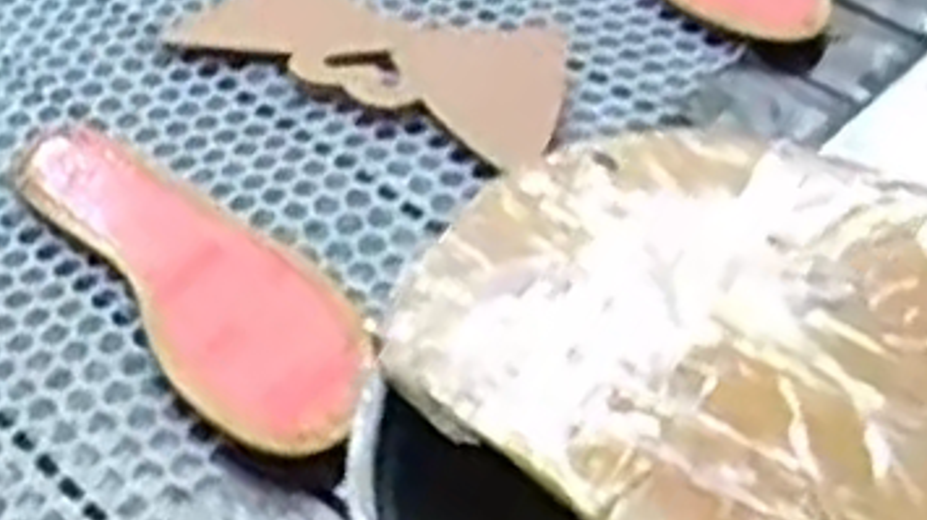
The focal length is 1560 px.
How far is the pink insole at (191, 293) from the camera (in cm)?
67.1
